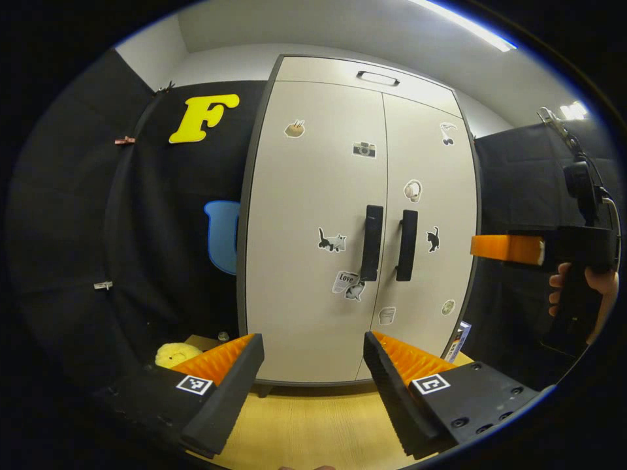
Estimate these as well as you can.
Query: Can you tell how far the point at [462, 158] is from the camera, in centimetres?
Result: 38.1 centimetres
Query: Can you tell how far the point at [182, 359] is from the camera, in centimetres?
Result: 42.6 centimetres
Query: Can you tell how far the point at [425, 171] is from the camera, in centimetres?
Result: 37.7 centimetres
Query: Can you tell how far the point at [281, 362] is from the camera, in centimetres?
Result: 37.9 centimetres
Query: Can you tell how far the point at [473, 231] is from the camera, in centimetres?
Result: 38.7 centimetres
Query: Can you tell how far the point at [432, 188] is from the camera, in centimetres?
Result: 37.8 centimetres
